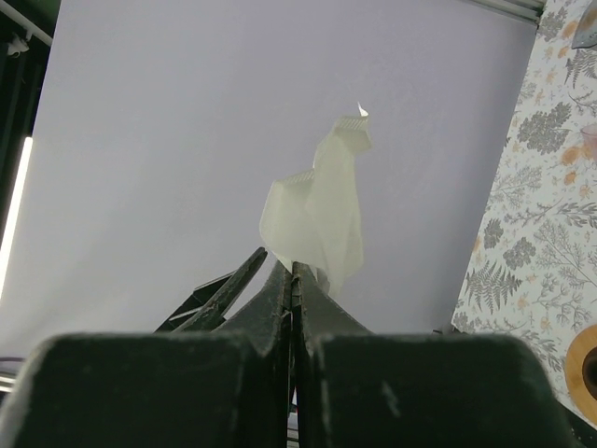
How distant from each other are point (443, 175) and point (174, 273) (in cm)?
61.7

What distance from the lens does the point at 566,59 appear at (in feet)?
2.052

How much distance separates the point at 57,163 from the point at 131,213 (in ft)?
0.576

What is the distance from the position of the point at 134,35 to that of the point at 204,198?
1.149 ft

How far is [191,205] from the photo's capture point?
0.760m

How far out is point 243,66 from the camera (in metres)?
0.746

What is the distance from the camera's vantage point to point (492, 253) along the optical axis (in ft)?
2.279

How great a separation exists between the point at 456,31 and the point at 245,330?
35.28 inches

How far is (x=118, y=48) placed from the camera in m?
0.723

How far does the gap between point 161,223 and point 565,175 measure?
28.76 inches

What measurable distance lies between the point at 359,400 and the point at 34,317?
36.45 inches

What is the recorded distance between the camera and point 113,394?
31mm

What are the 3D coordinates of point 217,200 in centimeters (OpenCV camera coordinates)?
(-16.5, -5.2, 76.4)

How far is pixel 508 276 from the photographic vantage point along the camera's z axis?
634 millimetres

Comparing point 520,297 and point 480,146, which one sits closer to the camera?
point 520,297

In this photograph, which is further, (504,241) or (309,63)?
(309,63)

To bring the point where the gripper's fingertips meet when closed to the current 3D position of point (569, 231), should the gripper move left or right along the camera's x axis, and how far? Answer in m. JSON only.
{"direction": "right", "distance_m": 0.404}

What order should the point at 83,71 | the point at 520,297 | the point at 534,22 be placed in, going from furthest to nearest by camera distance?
the point at 534,22
the point at 83,71
the point at 520,297

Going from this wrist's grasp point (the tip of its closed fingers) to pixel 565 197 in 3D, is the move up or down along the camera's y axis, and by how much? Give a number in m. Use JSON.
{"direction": "up", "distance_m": 0.060}

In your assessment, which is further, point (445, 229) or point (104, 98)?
point (445, 229)

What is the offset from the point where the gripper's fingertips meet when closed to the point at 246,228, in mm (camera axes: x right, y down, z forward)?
(-104, -12, 624)

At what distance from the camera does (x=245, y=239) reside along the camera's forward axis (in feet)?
2.544

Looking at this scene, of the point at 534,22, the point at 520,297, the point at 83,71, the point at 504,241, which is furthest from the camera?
the point at 534,22

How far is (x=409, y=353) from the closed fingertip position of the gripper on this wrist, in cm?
11.7

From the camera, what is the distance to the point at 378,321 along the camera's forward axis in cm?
81.6

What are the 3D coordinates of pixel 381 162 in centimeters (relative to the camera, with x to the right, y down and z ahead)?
(18.1, -13.4, 78.7)

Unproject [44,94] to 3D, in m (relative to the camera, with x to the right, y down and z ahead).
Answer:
(-0.501, -0.259, 0.718)
